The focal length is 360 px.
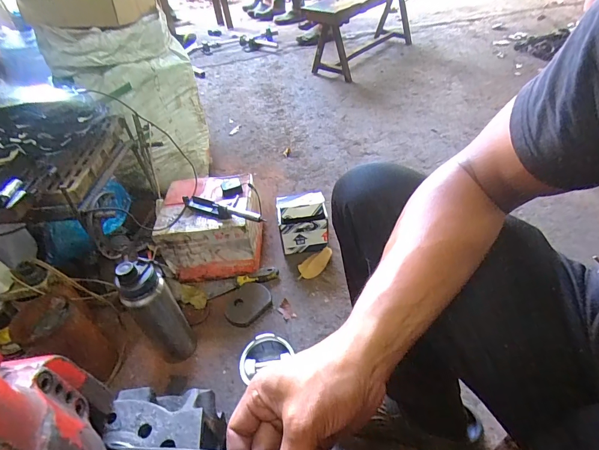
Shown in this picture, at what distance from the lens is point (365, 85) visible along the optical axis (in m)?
1.641

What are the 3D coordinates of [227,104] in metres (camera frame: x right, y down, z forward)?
(-0.336, -0.558, 1.682)

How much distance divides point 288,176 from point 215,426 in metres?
0.952

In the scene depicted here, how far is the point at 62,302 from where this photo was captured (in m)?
0.671

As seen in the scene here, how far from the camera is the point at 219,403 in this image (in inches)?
27.08

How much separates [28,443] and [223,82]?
193.4 cm

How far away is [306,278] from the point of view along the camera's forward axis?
893 mm

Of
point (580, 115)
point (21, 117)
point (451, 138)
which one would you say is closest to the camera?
point (580, 115)

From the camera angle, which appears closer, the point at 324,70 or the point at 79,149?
the point at 79,149

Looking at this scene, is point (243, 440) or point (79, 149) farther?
point (79, 149)

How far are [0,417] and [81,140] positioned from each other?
0.693 metres

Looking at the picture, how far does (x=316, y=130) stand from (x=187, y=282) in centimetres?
80.3

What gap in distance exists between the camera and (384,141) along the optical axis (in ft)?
4.291

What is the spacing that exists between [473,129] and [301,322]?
94.2cm

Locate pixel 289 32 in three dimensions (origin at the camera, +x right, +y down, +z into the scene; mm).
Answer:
(-63, -1244, 2340)

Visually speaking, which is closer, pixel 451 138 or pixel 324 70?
pixel 451 138

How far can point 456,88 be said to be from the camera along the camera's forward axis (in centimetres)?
151.4

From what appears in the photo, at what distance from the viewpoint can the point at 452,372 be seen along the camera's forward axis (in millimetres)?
608

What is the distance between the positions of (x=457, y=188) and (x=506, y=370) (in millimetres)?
404

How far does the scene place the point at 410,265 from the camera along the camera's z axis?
1.031ft

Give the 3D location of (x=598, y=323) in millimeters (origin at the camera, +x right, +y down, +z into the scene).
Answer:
(285, 94, 344)

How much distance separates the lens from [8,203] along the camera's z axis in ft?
1.956

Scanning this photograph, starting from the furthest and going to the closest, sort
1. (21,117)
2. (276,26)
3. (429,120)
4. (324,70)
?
(276,26)
(324,70)
(429,120)
(21,117)
